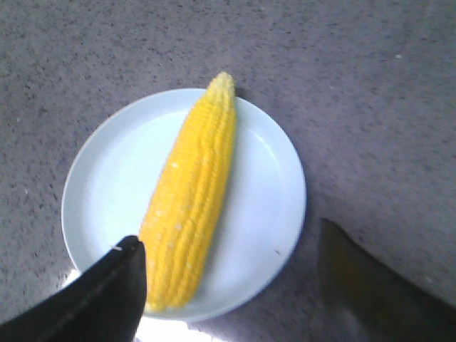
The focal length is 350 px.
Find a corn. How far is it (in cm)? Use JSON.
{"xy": [193, 193], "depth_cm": 23.5}
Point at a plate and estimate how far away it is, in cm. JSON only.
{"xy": [263, 185], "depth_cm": 27.8}
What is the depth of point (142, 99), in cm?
29.1
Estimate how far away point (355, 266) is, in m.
0.09
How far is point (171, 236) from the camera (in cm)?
22.5
